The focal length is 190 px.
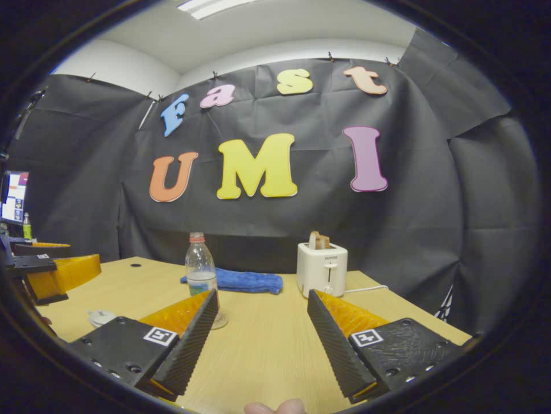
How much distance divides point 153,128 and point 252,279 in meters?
1.162

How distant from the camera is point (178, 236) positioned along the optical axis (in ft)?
2.455

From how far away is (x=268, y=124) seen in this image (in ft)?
2.413

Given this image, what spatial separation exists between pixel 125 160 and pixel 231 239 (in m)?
0.943

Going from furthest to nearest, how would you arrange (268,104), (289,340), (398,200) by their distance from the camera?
(268,104) > (398,200) > (289,340)

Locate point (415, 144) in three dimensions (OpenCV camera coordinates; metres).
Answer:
(0.611, -0.311, 0.583)

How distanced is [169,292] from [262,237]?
1.317 ft

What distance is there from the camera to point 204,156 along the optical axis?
777 mm

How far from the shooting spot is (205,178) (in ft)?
2.477

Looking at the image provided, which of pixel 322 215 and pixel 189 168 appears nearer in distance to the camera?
pixel 322 215

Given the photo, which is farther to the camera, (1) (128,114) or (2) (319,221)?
(1) (128,114)

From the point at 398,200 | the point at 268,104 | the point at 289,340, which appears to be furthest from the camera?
the point at 268,104

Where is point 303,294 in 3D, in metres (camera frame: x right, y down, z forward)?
(0.083, 0.283, 0.469)

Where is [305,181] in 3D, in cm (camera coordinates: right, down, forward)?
(11.0, -10.5, 67.3)

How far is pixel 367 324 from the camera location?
7.7 cm

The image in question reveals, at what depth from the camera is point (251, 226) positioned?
693mm

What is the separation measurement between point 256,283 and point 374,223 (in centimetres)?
48.3

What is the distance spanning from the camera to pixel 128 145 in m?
0.862

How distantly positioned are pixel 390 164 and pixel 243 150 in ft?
1.988

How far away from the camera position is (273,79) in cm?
77.3

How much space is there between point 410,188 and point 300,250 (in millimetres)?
512

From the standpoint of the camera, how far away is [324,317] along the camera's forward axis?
9.5 centimetres
